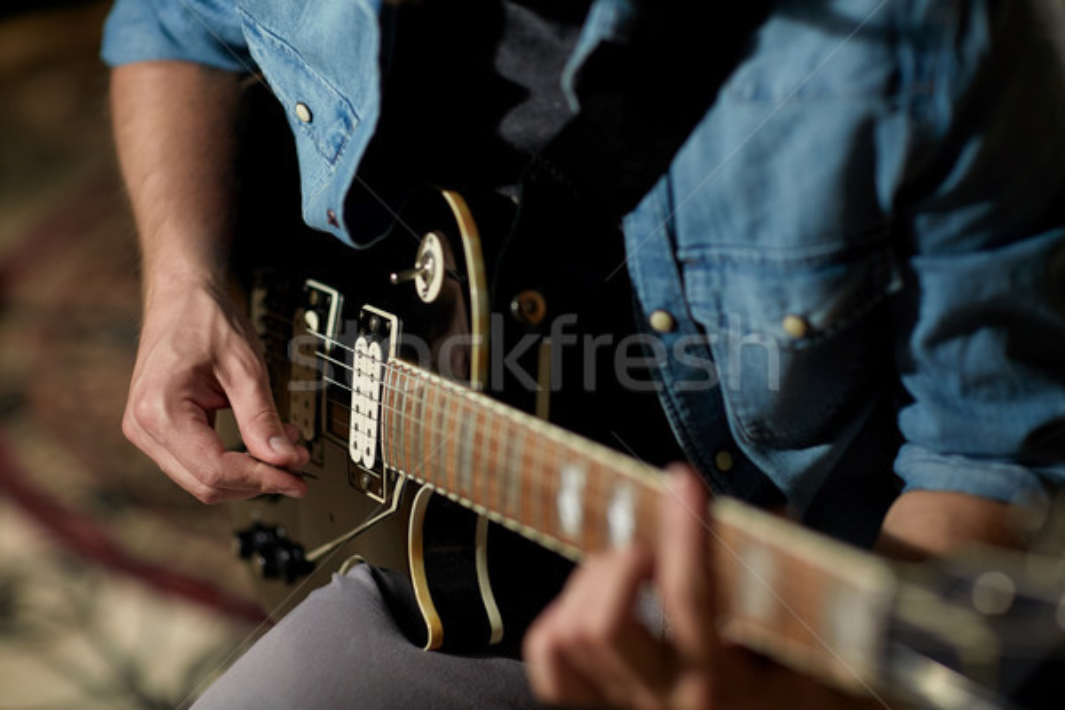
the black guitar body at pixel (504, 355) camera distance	30.6 in
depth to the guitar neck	27.1 in
